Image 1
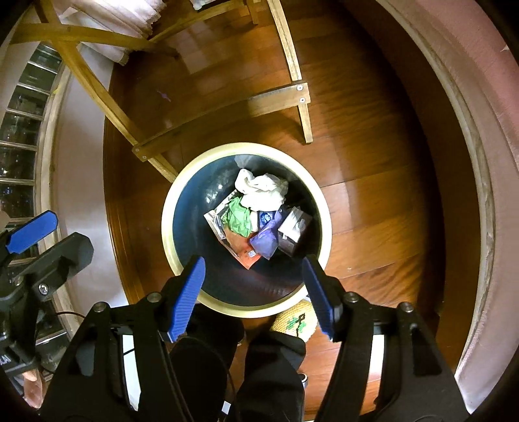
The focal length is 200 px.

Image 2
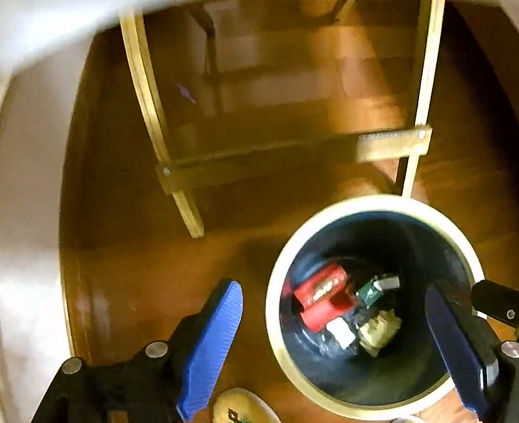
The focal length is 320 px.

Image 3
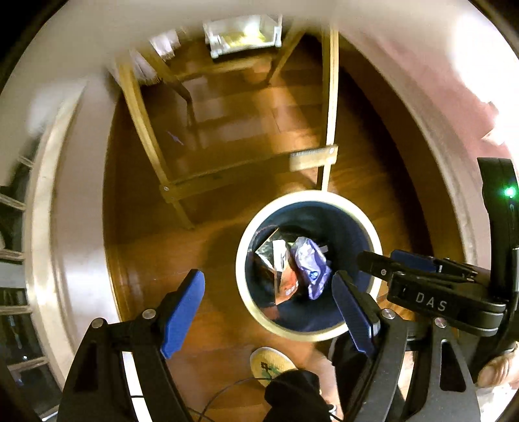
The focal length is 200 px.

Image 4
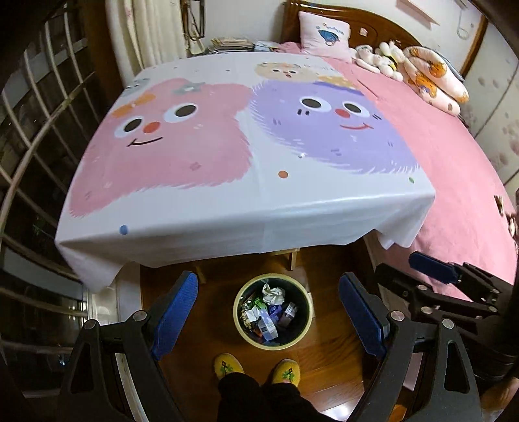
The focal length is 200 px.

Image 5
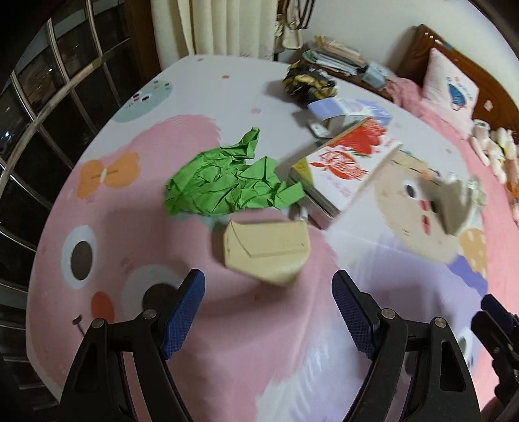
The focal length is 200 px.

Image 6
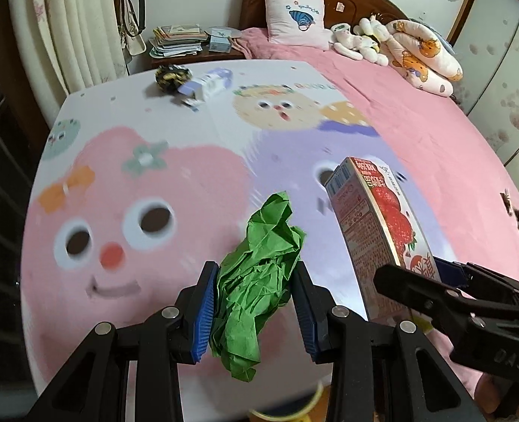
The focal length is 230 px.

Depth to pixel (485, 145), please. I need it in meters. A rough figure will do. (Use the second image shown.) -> 0.57 m
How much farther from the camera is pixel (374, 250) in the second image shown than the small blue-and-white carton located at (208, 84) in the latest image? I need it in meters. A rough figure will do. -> 0.11 m
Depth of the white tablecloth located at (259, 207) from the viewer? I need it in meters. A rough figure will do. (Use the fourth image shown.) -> 0.23 m
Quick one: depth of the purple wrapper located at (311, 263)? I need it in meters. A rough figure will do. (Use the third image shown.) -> 0.40 m
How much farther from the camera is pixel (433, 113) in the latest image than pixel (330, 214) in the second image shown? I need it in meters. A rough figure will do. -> 0.64 m
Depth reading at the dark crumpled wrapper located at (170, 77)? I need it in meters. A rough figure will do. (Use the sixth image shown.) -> 0.35 m
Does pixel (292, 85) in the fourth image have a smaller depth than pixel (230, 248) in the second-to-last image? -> no
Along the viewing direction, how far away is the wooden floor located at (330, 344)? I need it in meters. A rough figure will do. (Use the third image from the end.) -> 0.71 m
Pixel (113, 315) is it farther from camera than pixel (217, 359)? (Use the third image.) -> no
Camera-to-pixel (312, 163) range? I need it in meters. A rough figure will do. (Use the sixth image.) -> 0.34 m
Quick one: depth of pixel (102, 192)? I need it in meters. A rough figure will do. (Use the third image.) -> 0.44 m
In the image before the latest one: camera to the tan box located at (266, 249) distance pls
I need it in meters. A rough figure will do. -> 0.13 m
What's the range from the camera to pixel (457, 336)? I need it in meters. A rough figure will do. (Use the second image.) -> 0.07 m
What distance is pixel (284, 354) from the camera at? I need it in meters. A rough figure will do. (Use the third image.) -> 0.47 m
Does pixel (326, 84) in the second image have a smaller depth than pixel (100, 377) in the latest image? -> no
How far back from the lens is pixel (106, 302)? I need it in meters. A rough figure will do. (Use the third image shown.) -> 0.36 m
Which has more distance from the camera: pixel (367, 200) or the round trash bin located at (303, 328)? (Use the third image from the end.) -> the round trash bin located at (303, 328)
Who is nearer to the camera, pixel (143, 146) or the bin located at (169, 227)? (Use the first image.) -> the bin located at (169, 227)
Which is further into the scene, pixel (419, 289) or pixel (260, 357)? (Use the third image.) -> pixel (260, 357)
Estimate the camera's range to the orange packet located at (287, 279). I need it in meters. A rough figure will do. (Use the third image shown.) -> 0.40 m
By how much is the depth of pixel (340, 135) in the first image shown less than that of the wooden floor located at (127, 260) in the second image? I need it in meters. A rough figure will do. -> 0.13 m
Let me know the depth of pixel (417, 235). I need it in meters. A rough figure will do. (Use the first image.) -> 0.39 m
